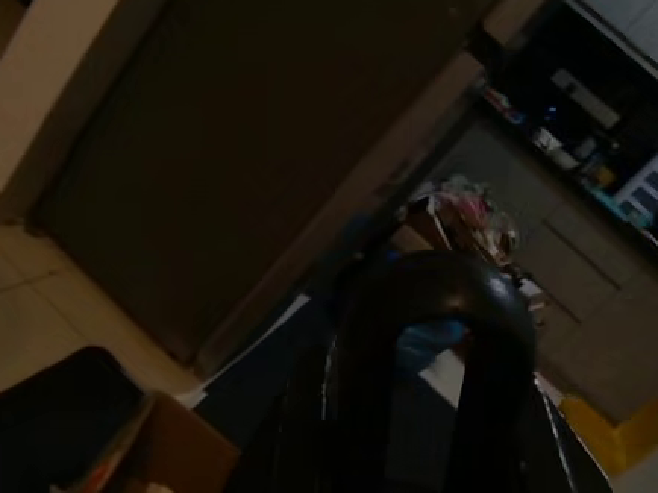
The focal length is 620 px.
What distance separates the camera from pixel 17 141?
1114mm

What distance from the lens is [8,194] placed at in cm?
117.8

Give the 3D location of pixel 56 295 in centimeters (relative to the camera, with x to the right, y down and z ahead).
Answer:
(-52.4, 9.3, 119.1)

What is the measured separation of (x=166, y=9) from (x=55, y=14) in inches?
7.32

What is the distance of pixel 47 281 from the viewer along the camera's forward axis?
3.949 ft

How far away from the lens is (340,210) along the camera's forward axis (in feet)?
3.562

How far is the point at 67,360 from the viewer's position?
1.084 metres

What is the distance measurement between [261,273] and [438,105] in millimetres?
446

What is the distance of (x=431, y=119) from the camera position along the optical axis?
1014 mm

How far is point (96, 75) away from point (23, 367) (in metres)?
0.525

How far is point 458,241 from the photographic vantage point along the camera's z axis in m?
2.032

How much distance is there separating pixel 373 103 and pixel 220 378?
2.216 ft

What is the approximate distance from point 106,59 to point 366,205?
0.536 metres

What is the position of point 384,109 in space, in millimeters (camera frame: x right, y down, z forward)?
(93, -231, 1025)

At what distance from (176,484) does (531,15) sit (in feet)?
3.037

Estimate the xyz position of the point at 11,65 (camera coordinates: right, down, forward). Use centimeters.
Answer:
(-56.4, -32.1, 108.1)

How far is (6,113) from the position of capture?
1106mm

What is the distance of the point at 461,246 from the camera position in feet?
6.680
